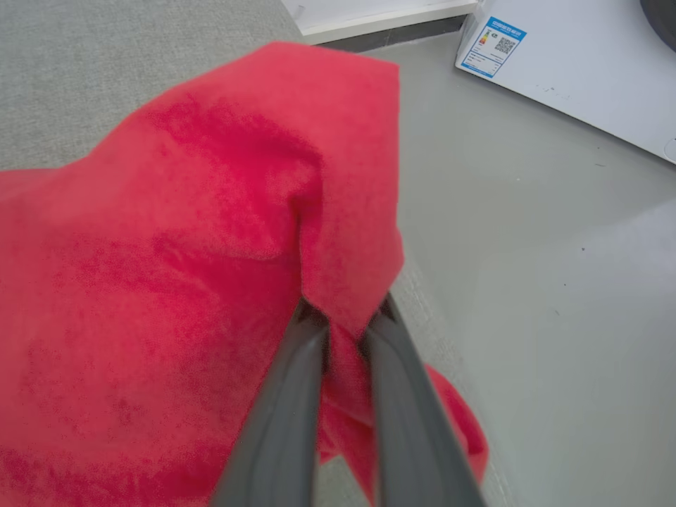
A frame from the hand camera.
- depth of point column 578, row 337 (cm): 48
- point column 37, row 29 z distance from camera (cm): 18
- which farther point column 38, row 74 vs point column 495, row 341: point column 495, row 341
